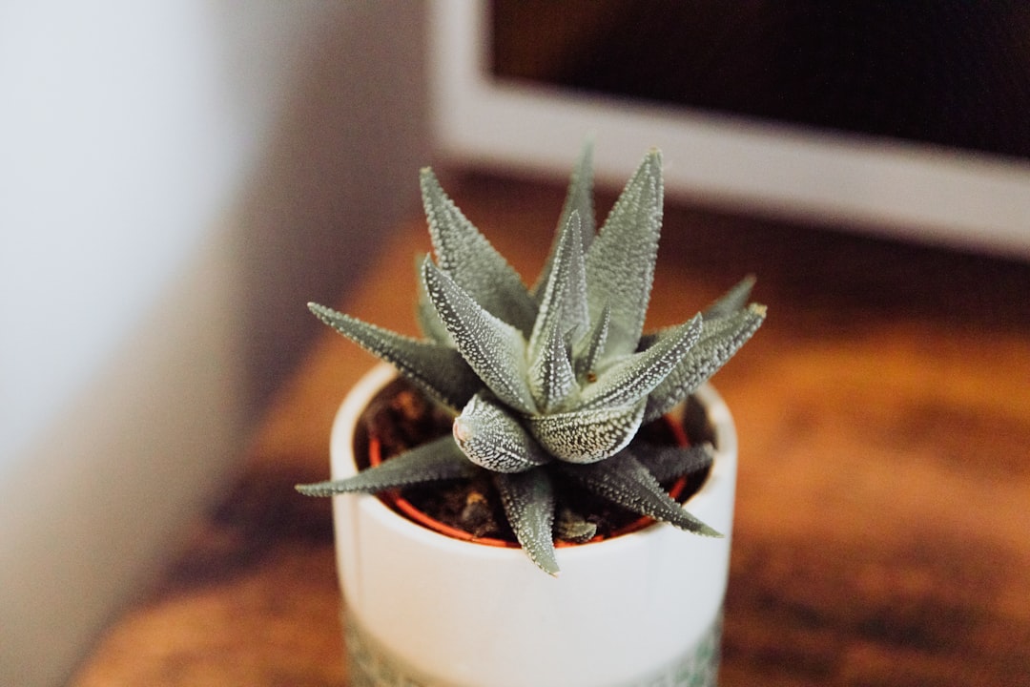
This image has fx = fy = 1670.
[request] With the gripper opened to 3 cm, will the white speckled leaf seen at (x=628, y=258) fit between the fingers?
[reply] Yes.
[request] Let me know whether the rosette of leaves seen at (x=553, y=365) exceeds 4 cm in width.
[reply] Yes.
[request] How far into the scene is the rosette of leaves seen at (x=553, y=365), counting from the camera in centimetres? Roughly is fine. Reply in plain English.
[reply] Looks like 28 cm.
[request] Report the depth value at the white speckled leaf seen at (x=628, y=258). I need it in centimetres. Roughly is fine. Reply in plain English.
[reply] The camera is 30 cm from the white speckled leaf seen at (x=628, y=258).
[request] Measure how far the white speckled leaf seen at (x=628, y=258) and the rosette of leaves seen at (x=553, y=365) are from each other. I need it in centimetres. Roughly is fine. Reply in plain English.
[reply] It's about 3 cm.
